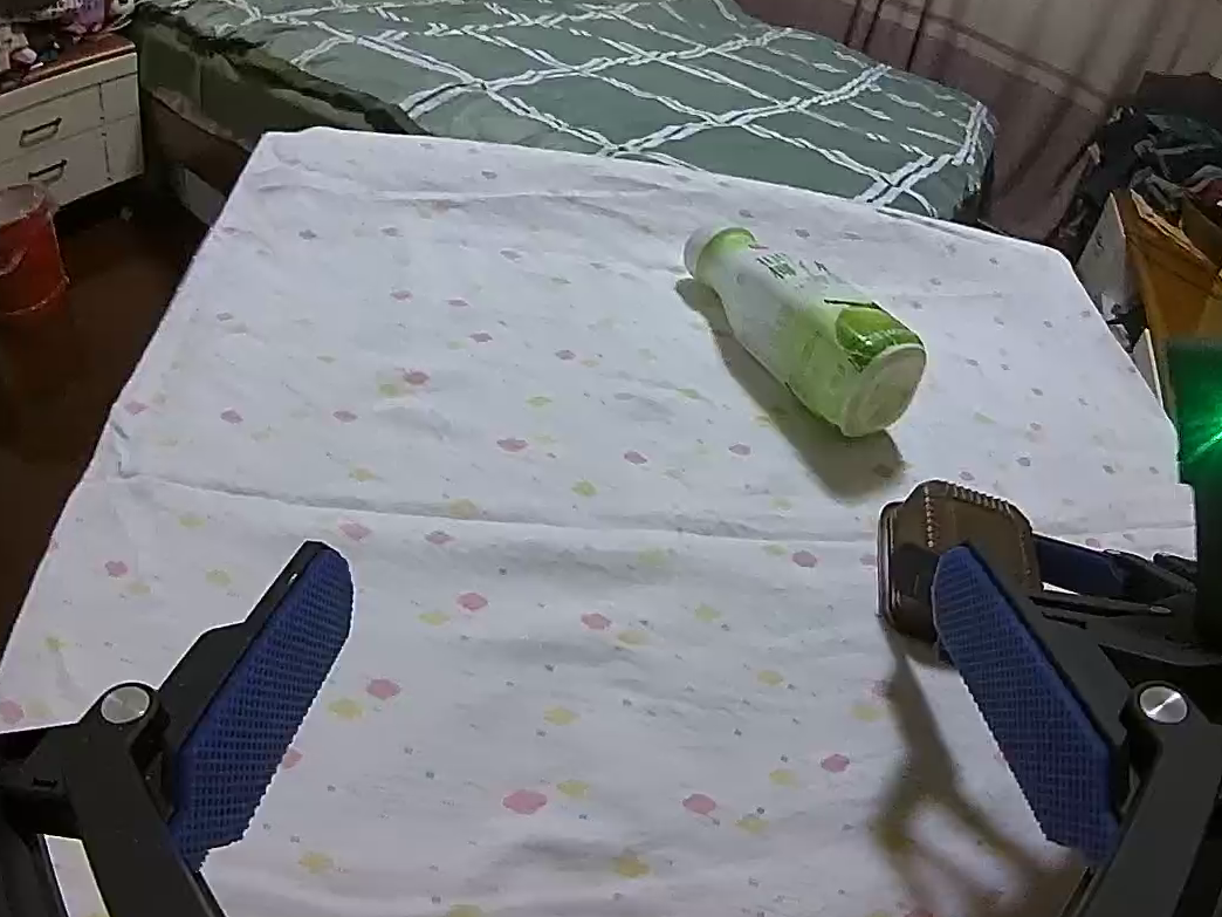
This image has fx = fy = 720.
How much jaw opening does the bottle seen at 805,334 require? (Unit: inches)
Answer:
2.2 inches.
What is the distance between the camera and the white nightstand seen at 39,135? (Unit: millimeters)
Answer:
1228 millimeters.
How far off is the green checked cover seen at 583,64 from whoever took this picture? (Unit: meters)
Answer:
1.413 meters.
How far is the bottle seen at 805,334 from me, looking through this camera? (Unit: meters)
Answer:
0.326 meters.
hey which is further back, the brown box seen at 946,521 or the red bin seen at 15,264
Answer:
The red bin.
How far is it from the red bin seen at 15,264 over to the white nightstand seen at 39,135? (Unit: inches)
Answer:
13.4 inches.
